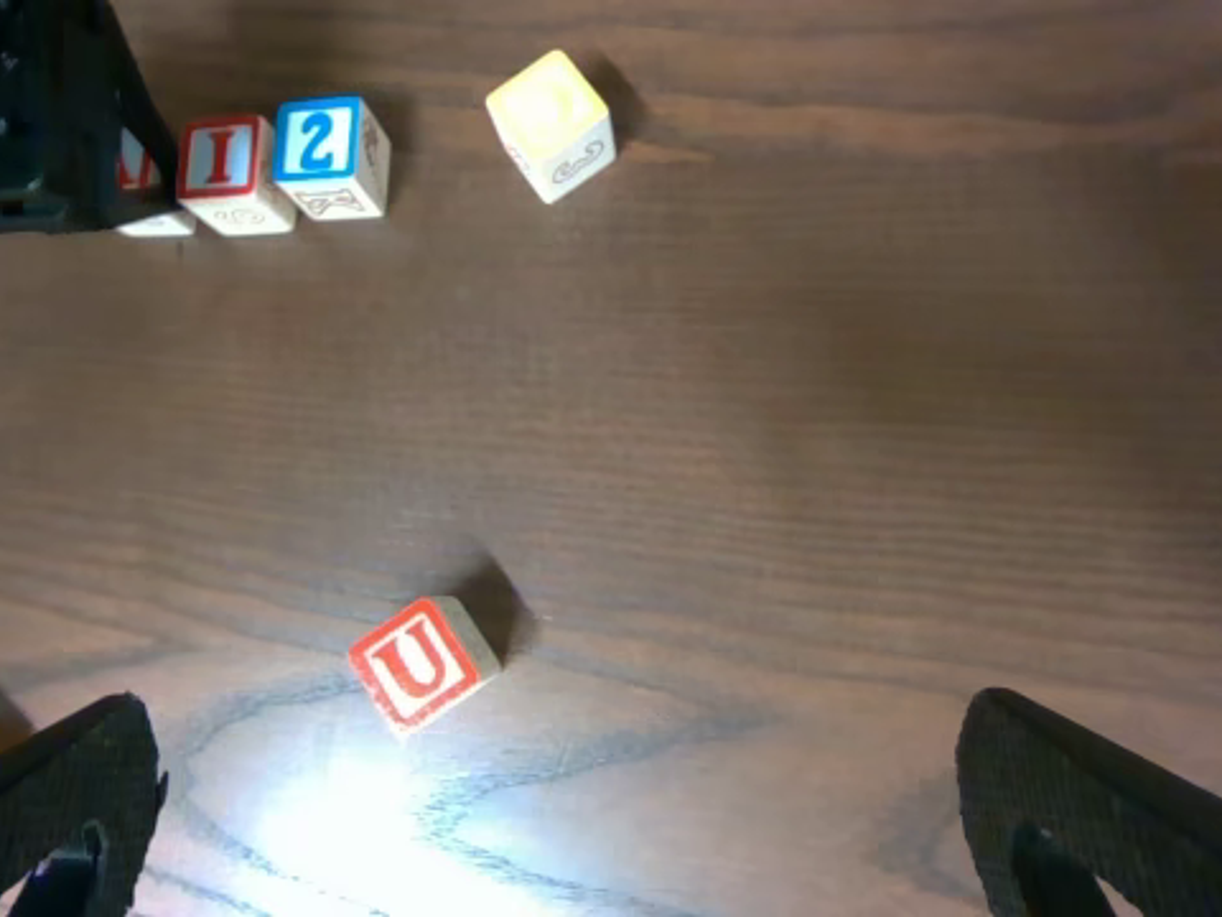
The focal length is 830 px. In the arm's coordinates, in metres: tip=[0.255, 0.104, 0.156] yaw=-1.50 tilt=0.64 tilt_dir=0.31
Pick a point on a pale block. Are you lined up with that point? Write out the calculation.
Pale block: pixel (426, 661)
Where the gripper would land if lowered vertically: (640, 670)
Error right in the image ≈ -0.059 m
Error up in the image ≈ 0.003 m
Image right, in the arm's axes = (cos(yaw), sin(yaw)) = (cos(-1.50), sin(-1.50)) = (0.071, -0.997)
Image up, in the arm's axes = (-sin(yaw), cos(yaw)) = (0.997, 0.071)
Move = error right × image right + error up × image up = -0.059 × (0.071, -0.997) + 0.003 × (0.997, 0.071) = (-0.001, 0.059) m
Goal = tip + move = (0.255, 0.104) + (-0.001, 0.059) = (0.254, 0.163) m
Length of the move = √((-0.001)² + 0.059²) = 0.059 m
Lined up (within 0.02 m)? 0.059 ≥ 0.02, so no
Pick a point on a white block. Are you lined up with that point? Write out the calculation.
White block: pixel (232, 199)
Where the gripper would land if lowered vertically: (640, 670)
Error right in the image ≈ -0.131 m
Error up in the image ≈ 0.152 m
Image right, in the arm's axes = (cos(yaw), sin(yaw)) = (cos(-1.50), sin(-1.50)) = (0.071, -0.997)
Image up, in the arm's axes = (-sin(yaw), cos(yaw)) = (0.997, 0.071)
Move = error right × image right + error up × image up = -0.131 × (0.071, -0.997) + 0.152 × (0.997, 0.071) = (0.142, 0.141) m
Goal = tip + move = (0.255, 0.104) + (0.142, 0.141) = (0.397, 0.245) m
Length of the move = √(0.142² + 0.141²) = 0.200 m
Lined up (within 0.02 m)? 0.200 ≥ 0.02, so no
